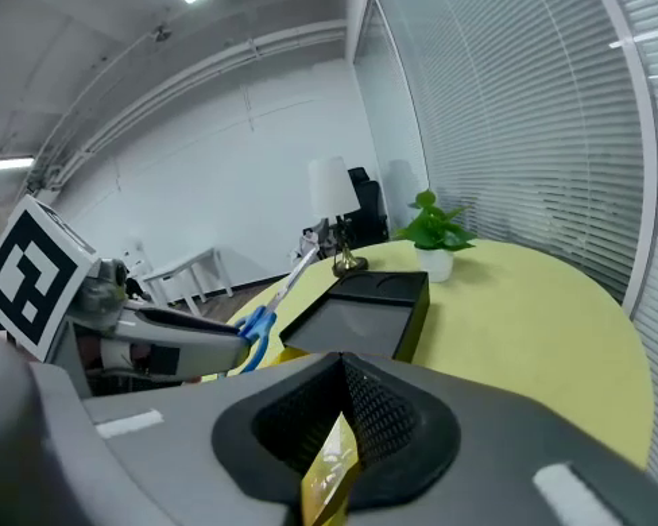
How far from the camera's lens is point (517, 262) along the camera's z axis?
0.443 meters

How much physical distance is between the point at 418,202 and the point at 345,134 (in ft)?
6.884

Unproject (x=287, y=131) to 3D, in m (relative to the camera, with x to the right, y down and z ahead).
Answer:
(-0.512, -1.561, 2.139)

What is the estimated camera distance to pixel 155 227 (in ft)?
8.525

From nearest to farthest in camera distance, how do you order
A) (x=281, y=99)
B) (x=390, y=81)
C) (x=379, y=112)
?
(x=390, y=81)
(x=379, y=112)
(x=281, y=99)

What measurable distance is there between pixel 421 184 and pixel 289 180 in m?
1.647

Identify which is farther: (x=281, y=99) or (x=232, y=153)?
(x=232, y=153)

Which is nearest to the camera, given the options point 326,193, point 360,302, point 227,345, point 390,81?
point 227,345

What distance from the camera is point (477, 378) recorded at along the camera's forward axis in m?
0.233

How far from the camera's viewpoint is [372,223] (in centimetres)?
226.8

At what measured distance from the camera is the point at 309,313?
0.399 metres

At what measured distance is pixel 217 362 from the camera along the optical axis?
0.432 feet

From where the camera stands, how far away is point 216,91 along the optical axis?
77.40 inches

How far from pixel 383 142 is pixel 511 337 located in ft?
6.305

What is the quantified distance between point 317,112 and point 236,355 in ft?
8.657

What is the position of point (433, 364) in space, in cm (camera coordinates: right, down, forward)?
(16.3, 16.5, 28.4)

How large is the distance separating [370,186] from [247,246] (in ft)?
5.750

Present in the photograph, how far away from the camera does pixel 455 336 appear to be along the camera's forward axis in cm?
32.0

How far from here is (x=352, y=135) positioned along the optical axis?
2.105 meters

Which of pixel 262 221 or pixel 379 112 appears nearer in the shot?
pixel 379 112

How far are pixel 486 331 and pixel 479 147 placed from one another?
2.427ft

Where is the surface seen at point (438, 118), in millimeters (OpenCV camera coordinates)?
(545, -723, 791)
